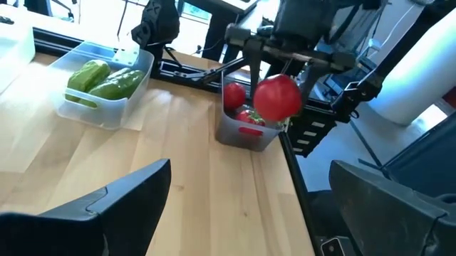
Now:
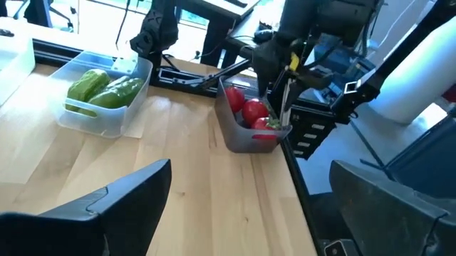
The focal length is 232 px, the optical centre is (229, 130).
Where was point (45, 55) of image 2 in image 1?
[46, 44]
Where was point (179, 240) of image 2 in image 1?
[177, 233]
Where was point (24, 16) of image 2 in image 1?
[24, 5]
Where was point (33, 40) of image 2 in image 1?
[34, 28]
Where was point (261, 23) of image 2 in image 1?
[264, 19]
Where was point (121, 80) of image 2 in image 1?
[122, 72]
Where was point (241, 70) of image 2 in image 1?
[243, 65]
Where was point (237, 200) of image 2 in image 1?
[236, 195]
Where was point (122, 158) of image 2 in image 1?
[122, 151]
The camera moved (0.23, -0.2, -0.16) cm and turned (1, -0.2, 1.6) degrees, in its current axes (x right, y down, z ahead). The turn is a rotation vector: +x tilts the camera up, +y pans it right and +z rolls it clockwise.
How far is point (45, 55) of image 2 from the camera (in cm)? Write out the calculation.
Same point in image 1: (46, 44)
Lens distortion: small
Corrected for the turn = (46, 44) rotated by (-1, 0.2, -1.6) degrees = (46, 54)
Disparity in x = 46 - 45 = 1 px, too small to triangulate
Depth by eye ≈ 52.8 cm
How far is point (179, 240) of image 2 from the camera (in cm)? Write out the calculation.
Same point in image 1: (177, 233)
Lens distortion: small
Corrected for the turn = (177, 233) rotated by (-1, 0.2, -1.6) degrees = (180, 239)
Disparity in x = 180 - 179 = 1 px, too small to triangulate
Depth by eye ≈ 34.9 cm
